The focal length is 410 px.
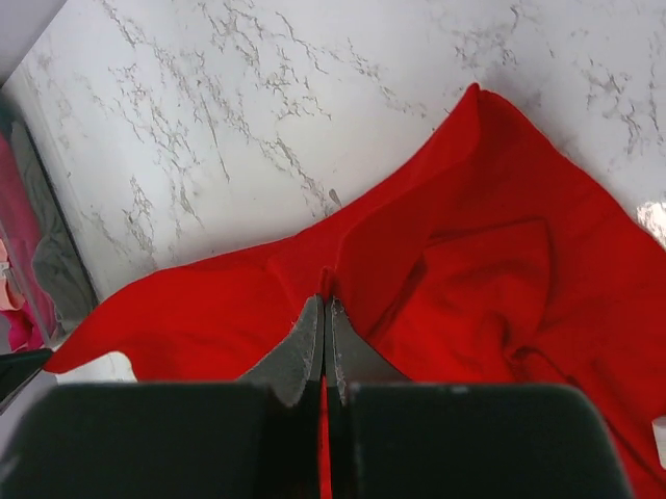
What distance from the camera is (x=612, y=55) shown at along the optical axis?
216 millimetres

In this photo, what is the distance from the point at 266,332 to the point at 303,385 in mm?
334

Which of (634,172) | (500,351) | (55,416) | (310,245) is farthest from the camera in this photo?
(310,245)

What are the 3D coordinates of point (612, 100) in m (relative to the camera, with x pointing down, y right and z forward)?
(-0.082, 0.154, 0.220)

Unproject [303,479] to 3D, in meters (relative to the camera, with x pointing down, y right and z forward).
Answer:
(0.036, -0.004, 0.064)

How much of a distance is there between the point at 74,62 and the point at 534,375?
588 millimetres

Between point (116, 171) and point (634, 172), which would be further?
point (116, 171)

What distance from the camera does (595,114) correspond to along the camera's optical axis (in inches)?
8.85

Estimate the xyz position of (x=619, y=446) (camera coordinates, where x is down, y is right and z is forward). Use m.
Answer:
(0.120, 0.176, 0.245)

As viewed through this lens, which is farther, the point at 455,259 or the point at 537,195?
the point at 455,259

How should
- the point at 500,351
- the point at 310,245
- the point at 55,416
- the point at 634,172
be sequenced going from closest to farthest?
the point at 55,416
the point at 634,172
the point at 500,351
the point at 310,245

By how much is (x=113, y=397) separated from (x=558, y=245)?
262mm

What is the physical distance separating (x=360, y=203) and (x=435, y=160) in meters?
0.07

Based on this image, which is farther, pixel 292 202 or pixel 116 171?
pixel 116 171

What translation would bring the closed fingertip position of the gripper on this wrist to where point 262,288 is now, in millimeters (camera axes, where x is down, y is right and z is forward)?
(15, -63, 235)

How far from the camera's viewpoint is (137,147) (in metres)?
0.46

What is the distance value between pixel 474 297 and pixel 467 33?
0.552 feet

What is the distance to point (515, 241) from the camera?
255mm

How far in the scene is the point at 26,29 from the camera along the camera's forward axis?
0.51m

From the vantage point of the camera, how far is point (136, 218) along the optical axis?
48.8 centimetres

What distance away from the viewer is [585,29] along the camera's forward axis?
21.9 cm

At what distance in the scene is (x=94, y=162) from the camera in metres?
0.51

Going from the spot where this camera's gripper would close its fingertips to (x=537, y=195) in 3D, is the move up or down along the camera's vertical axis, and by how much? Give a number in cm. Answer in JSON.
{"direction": "up", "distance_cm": 5.4}

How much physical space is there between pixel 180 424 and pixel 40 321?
688 millimetres

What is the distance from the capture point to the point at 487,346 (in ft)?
0.88

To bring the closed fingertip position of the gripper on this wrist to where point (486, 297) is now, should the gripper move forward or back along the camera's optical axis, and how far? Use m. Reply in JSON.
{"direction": "forward", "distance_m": 0.118}

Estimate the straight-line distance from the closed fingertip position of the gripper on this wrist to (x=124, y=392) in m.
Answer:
0.12
